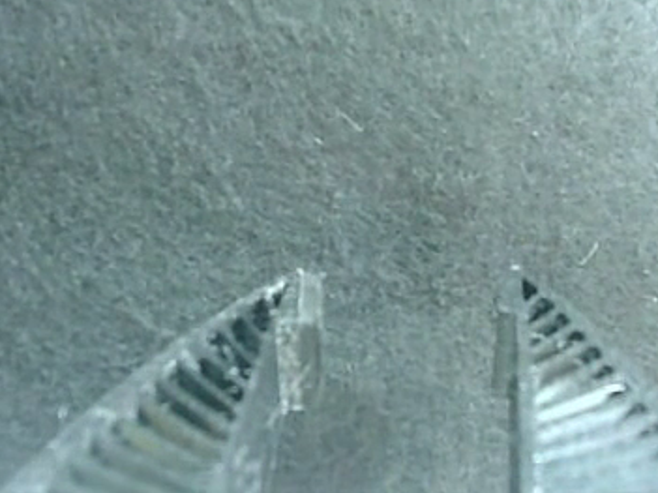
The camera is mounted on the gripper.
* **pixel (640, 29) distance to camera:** 14.5 cm
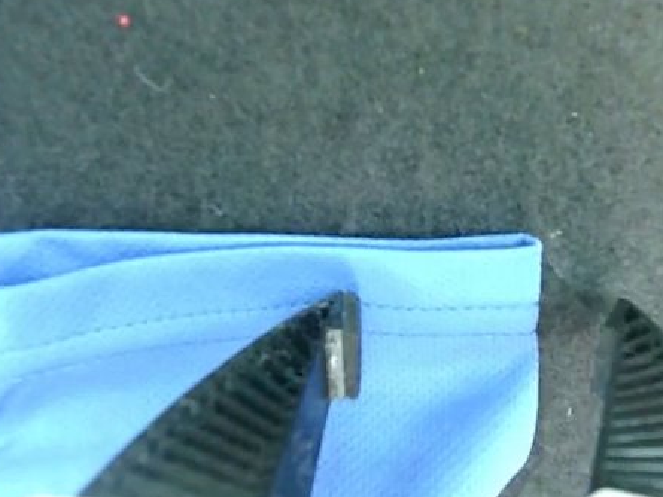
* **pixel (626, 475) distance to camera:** 8.7 cm
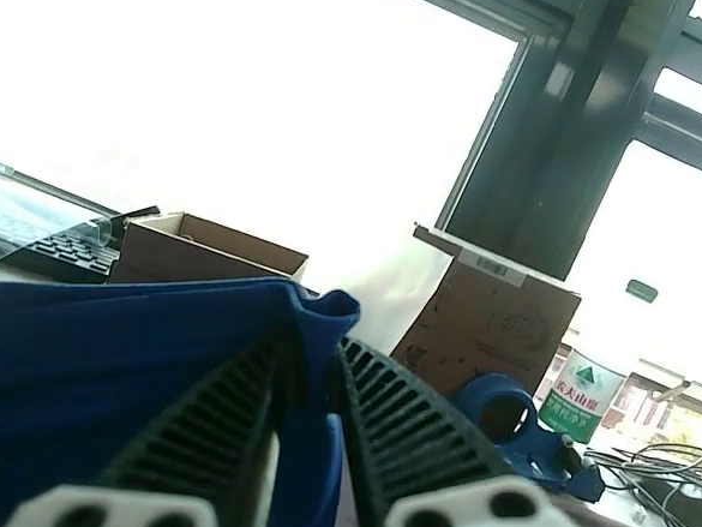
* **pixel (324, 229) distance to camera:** 76.4 cm
